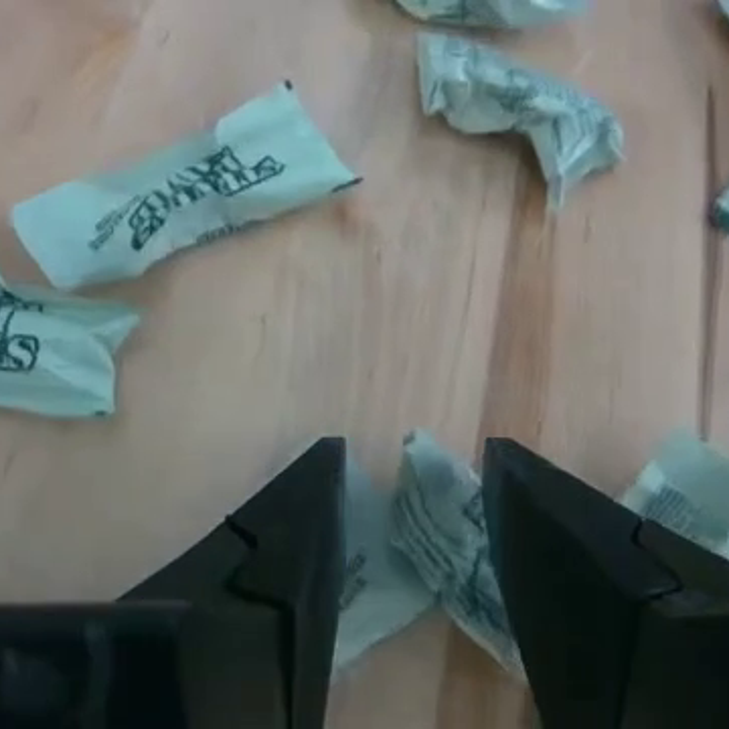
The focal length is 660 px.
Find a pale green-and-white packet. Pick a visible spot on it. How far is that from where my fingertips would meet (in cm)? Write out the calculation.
Where the fingertips would meet: at (430, 474), depth ~ 10.9 cm
Pale green-and-white packet: at (489, 94), depth ~ 13.3 cm
Ahead = object depth - fingertip depth = 13.3 - 10.9 = 2.4 cm
Right of the fingertips ~ 1.4 cm
Down from the fingertips ~ -7.3 cm
Straight-line distance = sqrt(ahead**2 + right**2 + down**2) = sqrt(2.4**2 + 1.4**2 + (-7.3)**2) = 7.8 cm
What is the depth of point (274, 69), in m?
0.14
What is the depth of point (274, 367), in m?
0.12
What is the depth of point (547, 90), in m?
0.13
